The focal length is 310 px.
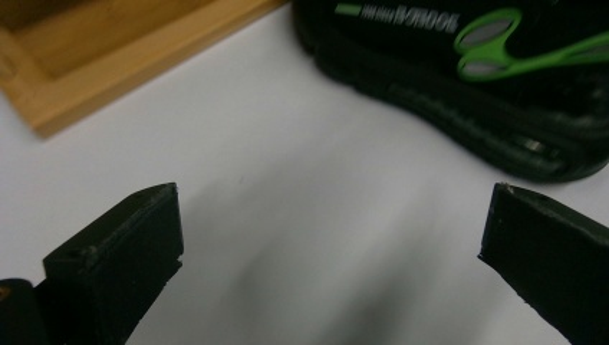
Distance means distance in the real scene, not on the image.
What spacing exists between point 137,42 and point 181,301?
13.8cm

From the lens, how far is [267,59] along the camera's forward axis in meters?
0.179

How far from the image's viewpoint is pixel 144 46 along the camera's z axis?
0.549 feet

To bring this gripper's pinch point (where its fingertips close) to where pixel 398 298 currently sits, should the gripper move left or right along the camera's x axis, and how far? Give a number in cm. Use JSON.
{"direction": "right", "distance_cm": 2.7}

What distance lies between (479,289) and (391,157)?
68 millimetres

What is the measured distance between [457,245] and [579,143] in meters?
0.066

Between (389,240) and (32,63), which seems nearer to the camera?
(389,240)

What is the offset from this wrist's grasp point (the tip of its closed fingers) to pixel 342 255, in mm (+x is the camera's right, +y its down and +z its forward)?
(6, 27, 15)

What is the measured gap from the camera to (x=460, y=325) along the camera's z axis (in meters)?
0.119

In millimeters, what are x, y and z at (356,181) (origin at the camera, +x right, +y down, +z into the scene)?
(24, 4, 145)

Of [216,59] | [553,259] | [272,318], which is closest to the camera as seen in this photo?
[553,259]

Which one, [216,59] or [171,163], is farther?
[216,59]

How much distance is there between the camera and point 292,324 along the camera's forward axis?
11.6 centimetres

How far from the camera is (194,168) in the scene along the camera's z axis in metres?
0.143

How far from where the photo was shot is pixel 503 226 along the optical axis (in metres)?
0.076

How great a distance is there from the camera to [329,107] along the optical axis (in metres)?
0.166

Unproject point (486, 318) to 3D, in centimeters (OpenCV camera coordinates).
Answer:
(7.1, 5.7, 12.1)

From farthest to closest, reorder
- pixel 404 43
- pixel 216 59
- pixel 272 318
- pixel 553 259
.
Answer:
1. pixel 216 59
2. pixel 404 43
3. pixel 272 318
4. pixel 553 259

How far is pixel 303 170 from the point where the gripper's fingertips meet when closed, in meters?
0.036

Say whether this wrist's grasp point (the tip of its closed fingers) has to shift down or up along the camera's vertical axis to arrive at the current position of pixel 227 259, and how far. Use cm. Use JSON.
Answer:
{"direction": "down", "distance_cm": 2.7}

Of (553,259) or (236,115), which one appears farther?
(236,115)

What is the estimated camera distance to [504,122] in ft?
0.448

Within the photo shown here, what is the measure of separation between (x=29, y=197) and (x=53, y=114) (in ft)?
0.127

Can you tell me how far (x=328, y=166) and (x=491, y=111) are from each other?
77mm

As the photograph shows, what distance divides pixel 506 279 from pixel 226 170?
113 millimetres

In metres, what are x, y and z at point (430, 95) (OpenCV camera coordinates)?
(0.060, -0.037, 0.150)

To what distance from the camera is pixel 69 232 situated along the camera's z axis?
0.413ft
